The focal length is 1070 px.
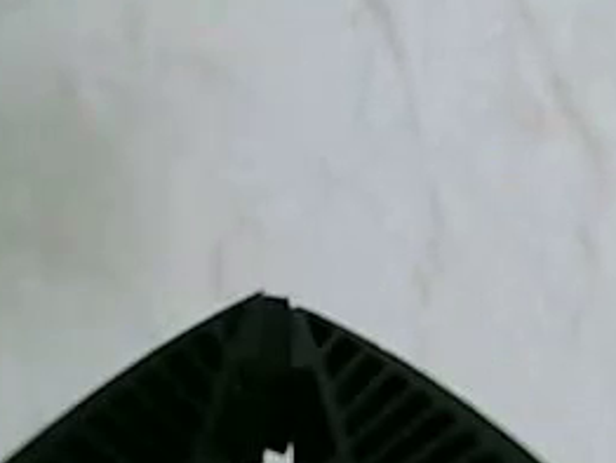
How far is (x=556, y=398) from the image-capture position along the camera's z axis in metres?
0.18

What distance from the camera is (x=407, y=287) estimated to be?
0.18m

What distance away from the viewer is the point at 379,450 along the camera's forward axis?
10.6 cm

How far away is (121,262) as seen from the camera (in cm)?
18.4

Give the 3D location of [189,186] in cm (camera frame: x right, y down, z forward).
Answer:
(-2.0, -0.8, 18.3)

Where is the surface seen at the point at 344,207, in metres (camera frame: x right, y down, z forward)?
(0.006, -0.004, 0.182)

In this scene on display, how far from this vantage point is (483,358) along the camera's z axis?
0.602ft

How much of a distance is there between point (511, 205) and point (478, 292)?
0.02 meters

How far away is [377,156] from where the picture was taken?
18.1 cm

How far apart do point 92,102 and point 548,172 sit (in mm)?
78

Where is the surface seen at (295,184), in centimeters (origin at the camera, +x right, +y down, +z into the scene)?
(-0.2, -0.8, 18.2)

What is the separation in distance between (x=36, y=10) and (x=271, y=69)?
4.1 cm

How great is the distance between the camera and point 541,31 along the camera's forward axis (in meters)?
0.18

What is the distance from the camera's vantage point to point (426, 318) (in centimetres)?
18.3

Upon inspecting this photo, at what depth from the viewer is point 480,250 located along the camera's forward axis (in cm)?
18.2
